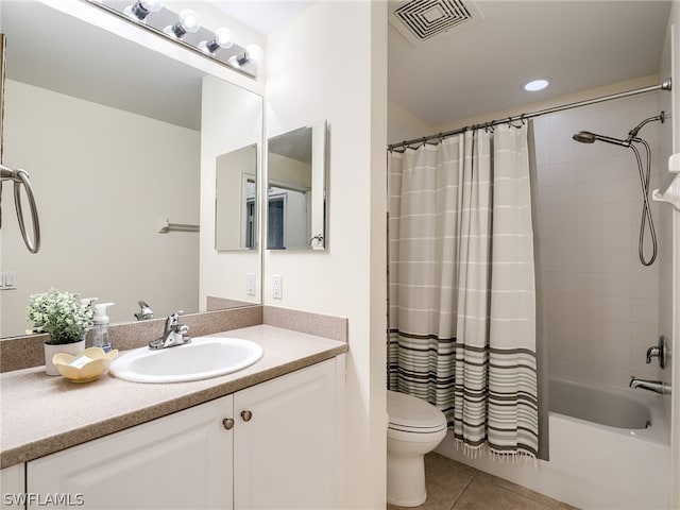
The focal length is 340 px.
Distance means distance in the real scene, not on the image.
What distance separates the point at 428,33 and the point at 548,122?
140 centimetres

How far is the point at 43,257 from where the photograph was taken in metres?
1.14

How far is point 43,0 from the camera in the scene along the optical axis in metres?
1.15

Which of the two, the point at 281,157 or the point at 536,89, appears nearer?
the point at 281,157

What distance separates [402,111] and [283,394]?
2.37m

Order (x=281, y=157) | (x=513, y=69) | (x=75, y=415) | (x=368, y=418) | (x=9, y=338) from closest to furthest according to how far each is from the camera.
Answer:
(x=75, y=415), (x=9, y=338), (x=368, y=418), (x=281, y=157), (x=513, y=69)

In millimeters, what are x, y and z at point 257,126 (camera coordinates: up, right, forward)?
(681, -438, 1794)

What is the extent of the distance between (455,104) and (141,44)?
84.9 inches

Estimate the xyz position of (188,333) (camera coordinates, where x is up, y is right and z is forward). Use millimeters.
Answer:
(-342, -662, 1476)

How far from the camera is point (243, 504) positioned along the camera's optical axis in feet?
3.37

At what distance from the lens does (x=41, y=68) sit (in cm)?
116

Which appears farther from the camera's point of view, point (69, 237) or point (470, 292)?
point (470, 292)

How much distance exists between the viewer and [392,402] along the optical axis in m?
1.88

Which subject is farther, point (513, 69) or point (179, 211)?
point (513, 69)

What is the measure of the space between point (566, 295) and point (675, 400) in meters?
1.18

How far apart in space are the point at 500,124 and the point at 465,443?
71.2 inches

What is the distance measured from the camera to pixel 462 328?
6.38 feet

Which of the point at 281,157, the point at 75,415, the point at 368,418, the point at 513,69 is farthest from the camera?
the point at 513,69

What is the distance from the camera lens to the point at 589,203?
2.43 m

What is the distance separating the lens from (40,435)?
69 centimetres

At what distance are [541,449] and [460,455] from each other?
0.49 metres

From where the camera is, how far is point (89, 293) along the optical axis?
4.06 ft

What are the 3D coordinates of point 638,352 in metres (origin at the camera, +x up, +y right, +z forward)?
(-0.64, 1.96, 2.22)
